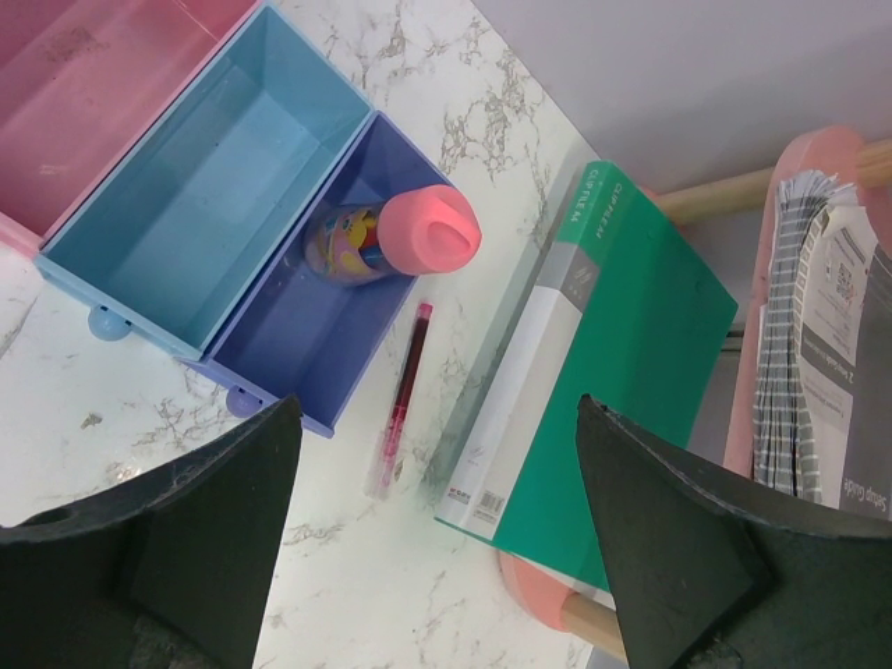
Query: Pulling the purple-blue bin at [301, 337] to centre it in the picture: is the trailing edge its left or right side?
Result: Left.
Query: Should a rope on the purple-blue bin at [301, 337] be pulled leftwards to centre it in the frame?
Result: No.
